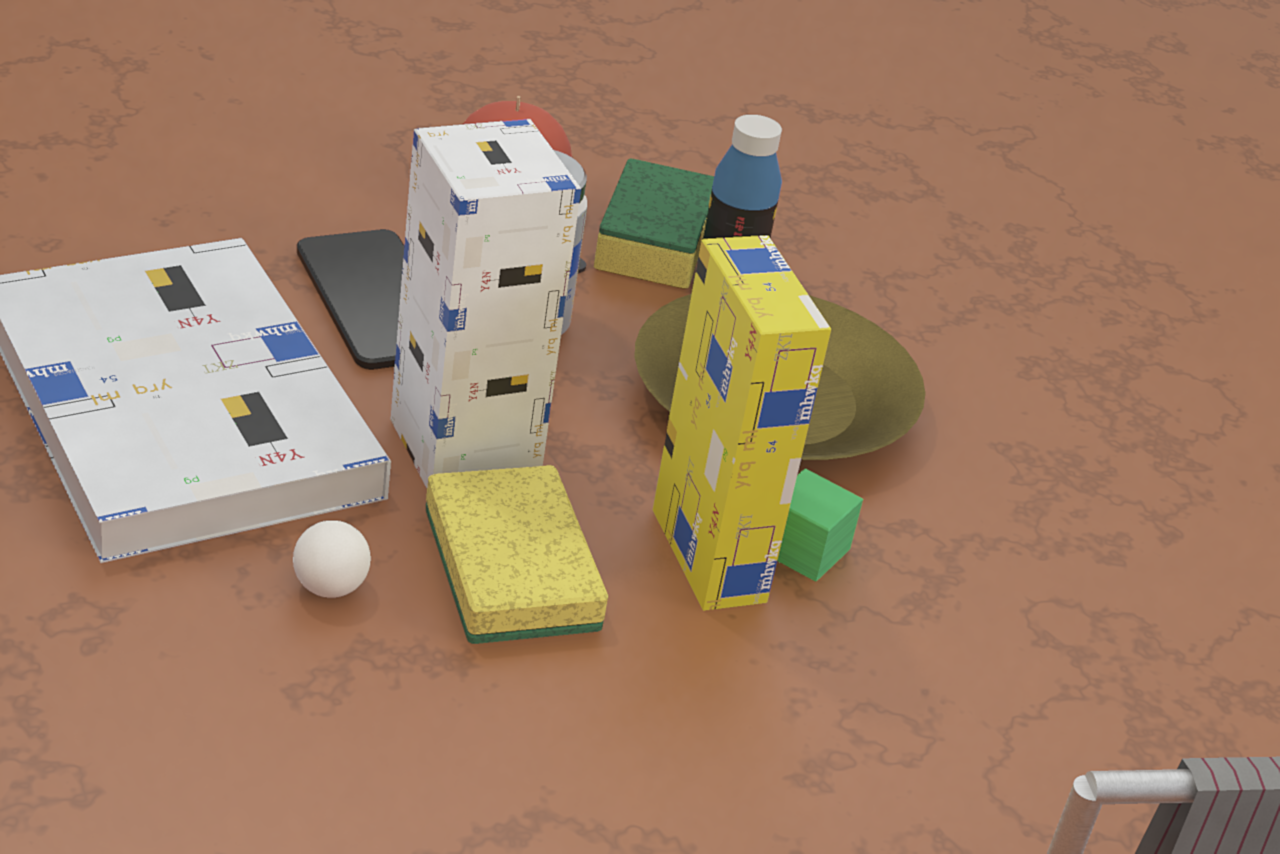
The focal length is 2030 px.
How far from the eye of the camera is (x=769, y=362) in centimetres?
100.1

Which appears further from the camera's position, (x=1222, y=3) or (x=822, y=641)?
(x=1222, y=3)

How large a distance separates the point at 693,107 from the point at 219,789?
77.5 cm

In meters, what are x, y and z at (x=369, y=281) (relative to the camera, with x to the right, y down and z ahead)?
(-0.172, -0.092, 1.292)

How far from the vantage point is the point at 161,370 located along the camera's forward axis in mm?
1154

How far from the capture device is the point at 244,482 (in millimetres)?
1086

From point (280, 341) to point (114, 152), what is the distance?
11.13 inches

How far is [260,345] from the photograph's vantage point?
1.187 metres

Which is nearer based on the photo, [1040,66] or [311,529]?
[311,529]

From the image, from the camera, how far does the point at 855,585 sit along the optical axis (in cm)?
113.1

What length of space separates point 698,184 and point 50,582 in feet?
1.804

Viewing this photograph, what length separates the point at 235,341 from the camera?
118.6cm

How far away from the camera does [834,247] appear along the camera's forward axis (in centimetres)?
142.1

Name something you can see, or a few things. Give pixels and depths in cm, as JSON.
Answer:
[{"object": "book", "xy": [182, 398], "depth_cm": 113.6}, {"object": "phone", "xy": [359, 289], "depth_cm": 128.3}]

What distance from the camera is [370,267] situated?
130.5 centimetres

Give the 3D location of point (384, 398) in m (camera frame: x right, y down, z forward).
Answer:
(-0.152, -0.017, 1.209)

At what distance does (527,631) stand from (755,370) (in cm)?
18.5

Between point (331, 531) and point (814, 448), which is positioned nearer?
point (331, 531)
